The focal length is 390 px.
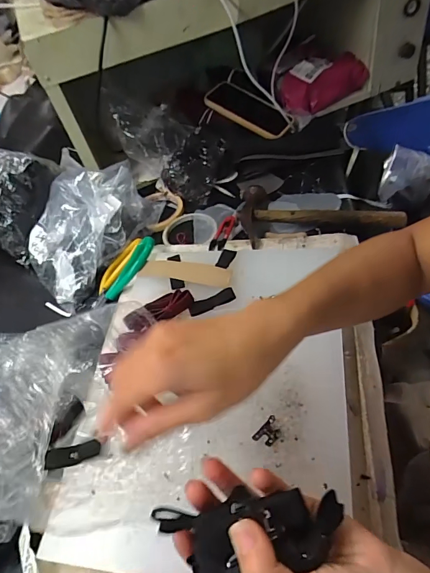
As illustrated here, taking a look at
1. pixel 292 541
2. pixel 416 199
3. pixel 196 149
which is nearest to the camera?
pixel 292 541

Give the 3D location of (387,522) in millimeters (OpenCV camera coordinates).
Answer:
(142, 195, 324)

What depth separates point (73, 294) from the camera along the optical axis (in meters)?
0.575

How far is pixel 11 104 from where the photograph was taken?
2.934ft

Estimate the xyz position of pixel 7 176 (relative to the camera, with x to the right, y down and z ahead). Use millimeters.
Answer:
(-320, -169, 608)

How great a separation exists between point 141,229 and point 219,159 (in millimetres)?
183

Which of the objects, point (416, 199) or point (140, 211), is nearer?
point (140, 211)

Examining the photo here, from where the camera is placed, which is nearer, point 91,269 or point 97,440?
point 97,440

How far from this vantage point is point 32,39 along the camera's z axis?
0.529 meters

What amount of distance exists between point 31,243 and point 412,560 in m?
0.608

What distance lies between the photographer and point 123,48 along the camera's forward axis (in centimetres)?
56.7

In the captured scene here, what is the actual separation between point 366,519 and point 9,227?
60.4 cm

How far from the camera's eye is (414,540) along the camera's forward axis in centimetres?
39.7

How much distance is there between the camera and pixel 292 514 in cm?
23.6

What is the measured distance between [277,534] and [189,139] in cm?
65.9

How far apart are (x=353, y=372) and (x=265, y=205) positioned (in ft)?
1.067

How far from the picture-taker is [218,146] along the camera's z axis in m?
0.681

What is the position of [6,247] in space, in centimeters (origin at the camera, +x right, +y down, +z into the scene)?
(-33.2, -6.3, 62.7)

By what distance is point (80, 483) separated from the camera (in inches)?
14.25

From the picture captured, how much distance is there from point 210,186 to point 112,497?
1.601ft

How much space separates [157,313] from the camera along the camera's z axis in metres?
0.457

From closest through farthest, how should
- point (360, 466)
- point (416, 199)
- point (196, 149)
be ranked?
1. point (360, 466)
2. point (196, 149)
3. point (416, 199)

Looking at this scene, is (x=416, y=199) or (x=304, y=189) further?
(x=416, y=199)
